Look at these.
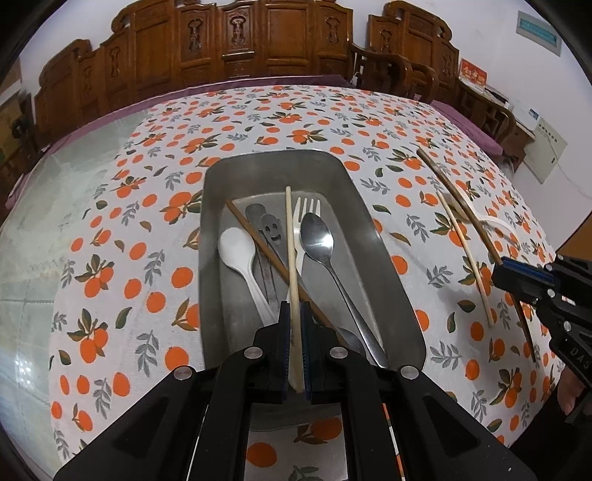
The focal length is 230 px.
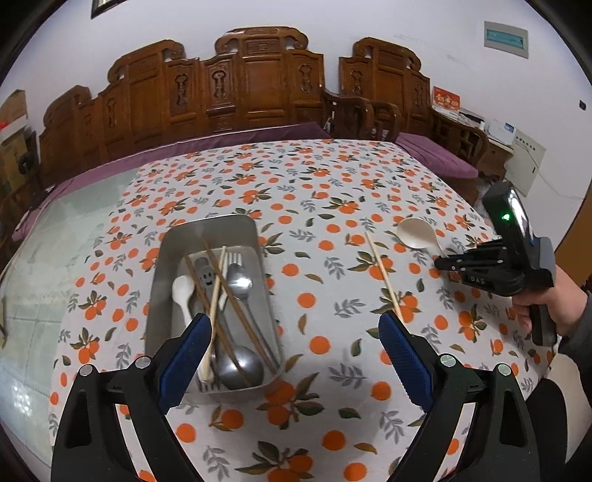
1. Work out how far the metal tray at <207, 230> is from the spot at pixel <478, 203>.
1.808 metres
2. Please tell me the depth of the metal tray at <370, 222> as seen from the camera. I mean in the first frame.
0.158 metres
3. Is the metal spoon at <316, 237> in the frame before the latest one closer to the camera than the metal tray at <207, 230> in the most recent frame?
yes
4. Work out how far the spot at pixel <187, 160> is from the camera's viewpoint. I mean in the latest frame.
0.553 metres
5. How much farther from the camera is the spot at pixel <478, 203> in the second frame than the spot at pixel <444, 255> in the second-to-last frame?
1.056 metres
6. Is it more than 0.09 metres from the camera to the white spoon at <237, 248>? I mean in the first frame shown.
yes
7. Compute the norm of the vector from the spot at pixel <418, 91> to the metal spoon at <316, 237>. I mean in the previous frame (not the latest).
0.978 metres
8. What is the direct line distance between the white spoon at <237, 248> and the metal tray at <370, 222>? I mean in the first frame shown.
0.103 metres
